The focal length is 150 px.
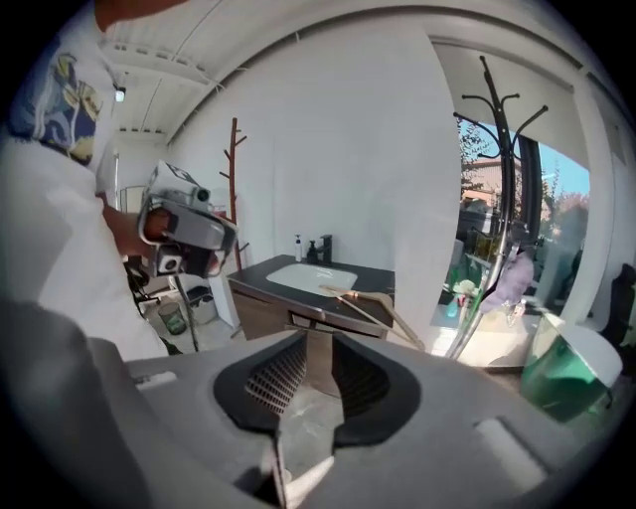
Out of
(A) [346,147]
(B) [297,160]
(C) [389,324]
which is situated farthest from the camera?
(B) [297,160]

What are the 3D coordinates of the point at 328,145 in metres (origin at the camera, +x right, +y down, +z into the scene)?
(0.056, -0.641, 0.767)

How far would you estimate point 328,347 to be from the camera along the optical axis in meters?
0.509

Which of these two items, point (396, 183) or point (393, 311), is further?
point (396, 183)

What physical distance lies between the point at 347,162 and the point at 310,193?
0.938 feet

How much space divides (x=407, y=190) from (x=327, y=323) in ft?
2.364

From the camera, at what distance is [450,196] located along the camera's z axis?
1.861ft

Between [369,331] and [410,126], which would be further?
[410,126]

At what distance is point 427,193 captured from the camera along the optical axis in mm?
617

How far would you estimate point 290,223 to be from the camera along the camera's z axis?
1016 mm

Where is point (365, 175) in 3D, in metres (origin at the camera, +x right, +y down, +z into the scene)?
(0.248, -0.425, 0.731)

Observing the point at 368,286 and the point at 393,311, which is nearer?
the point at 393,311

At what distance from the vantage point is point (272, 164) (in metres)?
0.965

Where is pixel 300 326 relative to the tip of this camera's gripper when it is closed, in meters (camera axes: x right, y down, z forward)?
(-0.064, 0.224, 0.439)

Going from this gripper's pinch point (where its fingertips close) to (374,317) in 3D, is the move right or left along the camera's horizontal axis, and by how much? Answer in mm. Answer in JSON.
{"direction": "right", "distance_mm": 177}

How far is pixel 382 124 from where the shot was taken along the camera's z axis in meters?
0.612

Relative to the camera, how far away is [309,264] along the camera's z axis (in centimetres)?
89.6

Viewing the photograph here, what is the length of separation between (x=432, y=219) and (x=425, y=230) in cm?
6.5

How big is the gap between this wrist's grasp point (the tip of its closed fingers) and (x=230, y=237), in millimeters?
114

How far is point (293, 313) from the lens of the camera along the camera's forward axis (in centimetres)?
55.3

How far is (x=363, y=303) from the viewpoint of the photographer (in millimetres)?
504

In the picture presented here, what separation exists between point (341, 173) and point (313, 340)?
84.1 centimetres

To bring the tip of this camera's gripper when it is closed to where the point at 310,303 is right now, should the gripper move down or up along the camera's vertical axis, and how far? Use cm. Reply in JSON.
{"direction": "down", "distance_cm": 12.1}

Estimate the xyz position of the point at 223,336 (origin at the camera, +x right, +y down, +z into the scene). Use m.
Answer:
(-0.909, 0.775, 1.180)

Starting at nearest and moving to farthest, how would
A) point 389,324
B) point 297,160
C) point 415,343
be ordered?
point 415,343 → point 389,324 → point 297,160

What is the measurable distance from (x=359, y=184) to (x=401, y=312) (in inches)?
31.36

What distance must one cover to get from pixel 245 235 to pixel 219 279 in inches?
18.25
